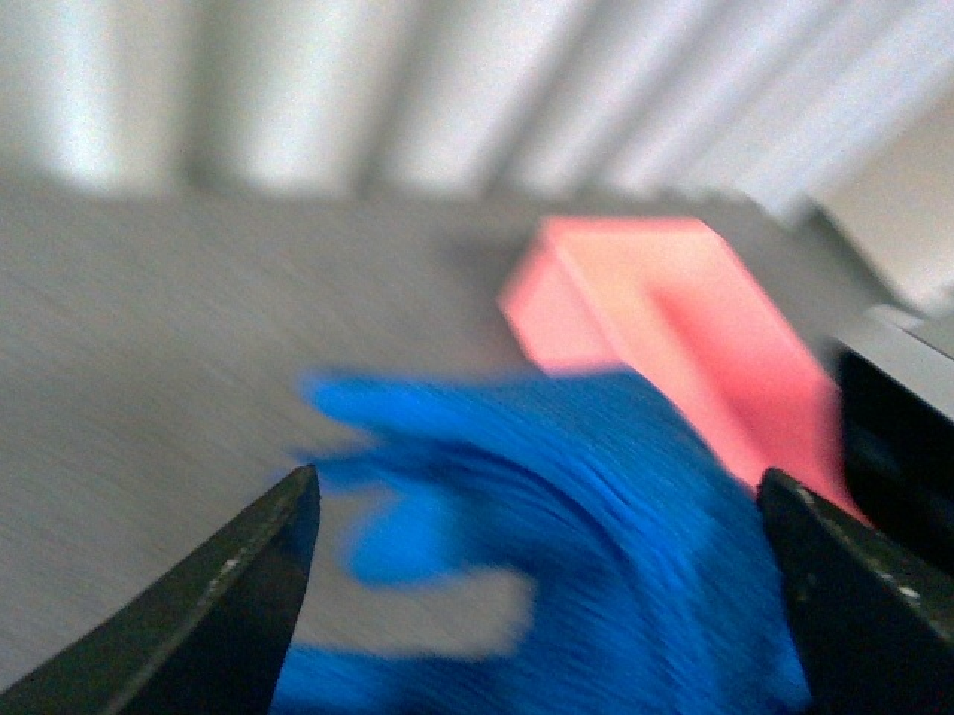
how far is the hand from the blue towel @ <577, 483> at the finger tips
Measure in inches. 0.3
